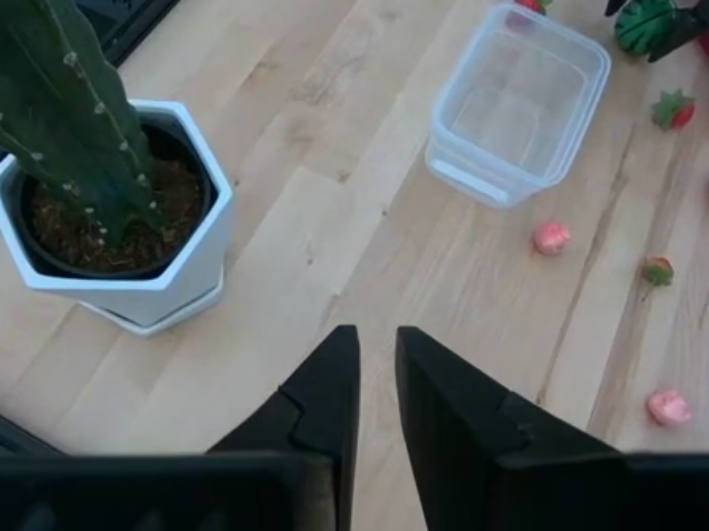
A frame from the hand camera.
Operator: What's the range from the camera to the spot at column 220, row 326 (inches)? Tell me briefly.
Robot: Estimated at 16.5 inches.
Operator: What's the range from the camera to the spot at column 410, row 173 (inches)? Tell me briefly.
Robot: Estimated at 19.4 inches.
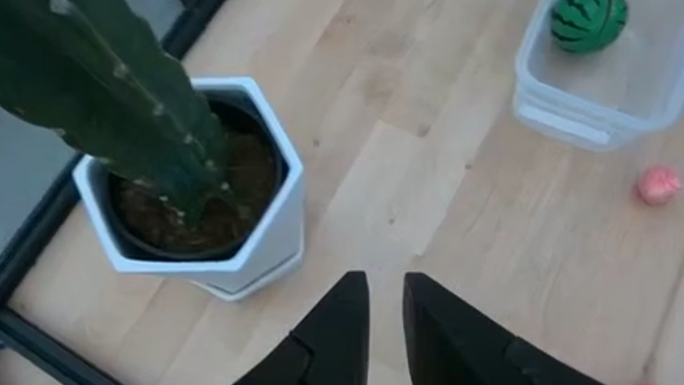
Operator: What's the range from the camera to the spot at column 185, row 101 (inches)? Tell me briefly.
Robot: Estimated at 9.5 inches.
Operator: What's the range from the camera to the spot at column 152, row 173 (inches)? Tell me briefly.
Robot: Estimated at 9.6 inches.
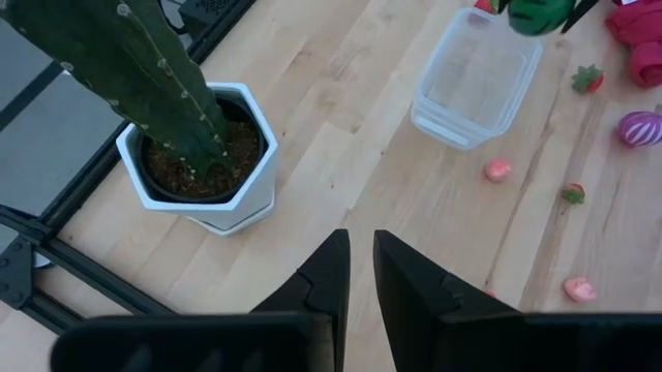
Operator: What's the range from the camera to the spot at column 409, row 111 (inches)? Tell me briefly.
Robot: Estimated at 19.0 inches.
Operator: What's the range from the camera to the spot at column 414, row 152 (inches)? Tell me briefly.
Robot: Estimated at 18.2 inches.
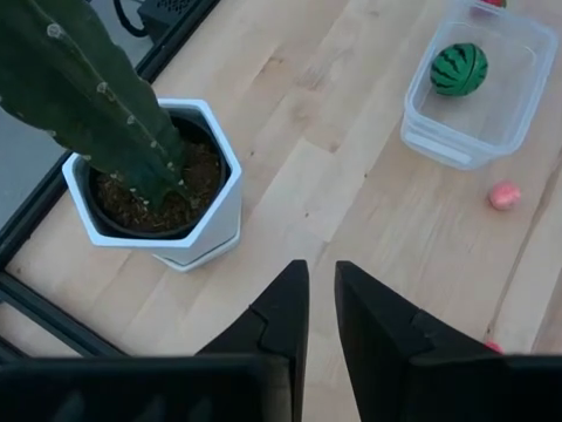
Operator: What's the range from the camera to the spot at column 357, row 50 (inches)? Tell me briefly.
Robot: Estimated at 19.5 inches.
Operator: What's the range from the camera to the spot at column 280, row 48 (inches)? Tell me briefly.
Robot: Estimated at 19.7 inches.
